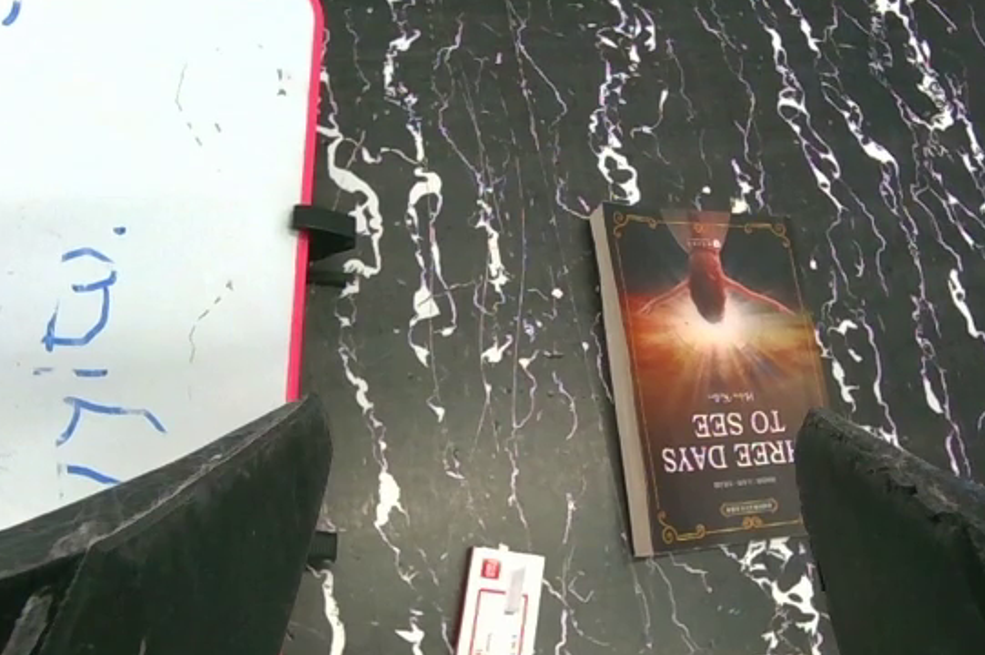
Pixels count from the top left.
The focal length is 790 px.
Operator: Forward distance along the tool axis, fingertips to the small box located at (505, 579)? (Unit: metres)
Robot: 0.076 m
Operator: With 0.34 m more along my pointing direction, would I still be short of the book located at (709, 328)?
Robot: No
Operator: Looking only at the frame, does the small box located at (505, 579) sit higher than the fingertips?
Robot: No
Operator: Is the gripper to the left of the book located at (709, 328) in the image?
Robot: Yes
